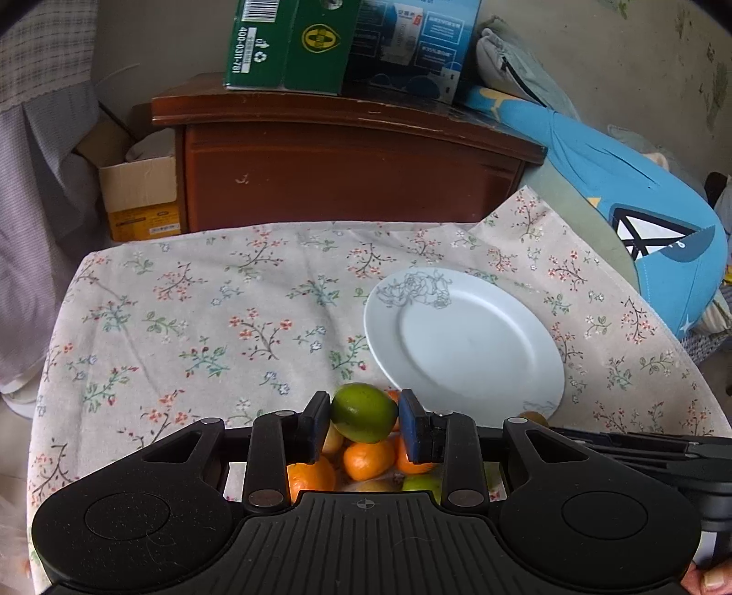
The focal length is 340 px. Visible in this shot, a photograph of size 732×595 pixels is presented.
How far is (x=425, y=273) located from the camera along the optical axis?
35.7cm

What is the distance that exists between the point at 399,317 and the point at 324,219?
0.16m

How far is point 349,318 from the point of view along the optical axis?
30.6cm

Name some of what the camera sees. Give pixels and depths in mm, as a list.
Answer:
- dark wooden cabinet [347,169]: 352 mm
- green carton [287,41]: 226 mm
- cloth [192,320]: 265 mm
- blue cushion [641,214]: 281 mm
- cardboard box [137,192]: 377 mm

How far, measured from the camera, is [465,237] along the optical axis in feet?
1.44

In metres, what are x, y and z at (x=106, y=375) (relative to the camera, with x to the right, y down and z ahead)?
(-0.200, 0.045, 0.204)

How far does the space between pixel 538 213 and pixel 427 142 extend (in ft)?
0.59

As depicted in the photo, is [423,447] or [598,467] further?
[423,447]

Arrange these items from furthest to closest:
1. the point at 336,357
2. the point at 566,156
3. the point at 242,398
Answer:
1. the point at 566,156
2. the point at 336,357
3. the point at 242,398

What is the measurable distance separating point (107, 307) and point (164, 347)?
0.08m

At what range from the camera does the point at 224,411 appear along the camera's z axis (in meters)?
0.21

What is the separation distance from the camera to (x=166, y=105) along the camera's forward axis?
0.23 metres

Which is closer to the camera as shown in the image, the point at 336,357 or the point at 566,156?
the point at 336,357

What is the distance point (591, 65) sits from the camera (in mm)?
641

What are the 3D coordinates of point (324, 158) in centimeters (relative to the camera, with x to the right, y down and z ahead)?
(-4.5, -16.8, 33.3)

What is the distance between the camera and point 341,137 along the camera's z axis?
320 mm

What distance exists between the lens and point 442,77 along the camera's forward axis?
1.520 ft

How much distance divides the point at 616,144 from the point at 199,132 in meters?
0.47
